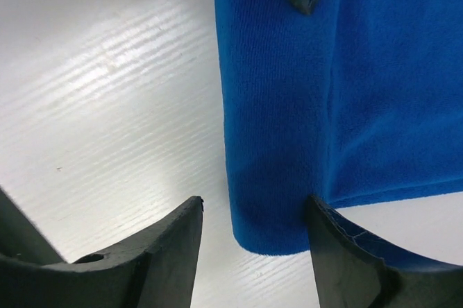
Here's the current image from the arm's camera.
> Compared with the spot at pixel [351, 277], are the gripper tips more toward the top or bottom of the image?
Top.
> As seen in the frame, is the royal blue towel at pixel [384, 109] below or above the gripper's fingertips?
Above.
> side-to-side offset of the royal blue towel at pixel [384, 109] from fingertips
76 mm to the right.
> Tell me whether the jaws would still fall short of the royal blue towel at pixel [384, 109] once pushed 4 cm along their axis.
Yes
